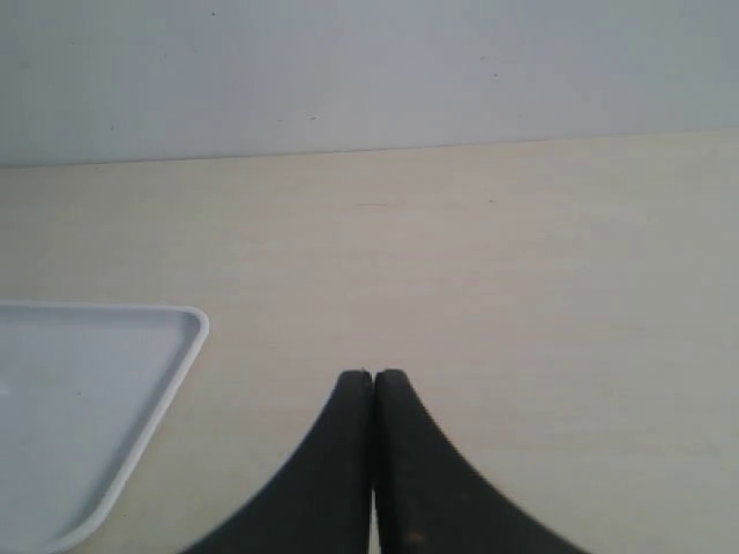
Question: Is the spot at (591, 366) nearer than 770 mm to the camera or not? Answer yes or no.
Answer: Yes

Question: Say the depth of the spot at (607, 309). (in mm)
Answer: About 400 mm.

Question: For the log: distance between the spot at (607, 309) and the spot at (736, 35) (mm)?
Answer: They're about 368 mm apart.

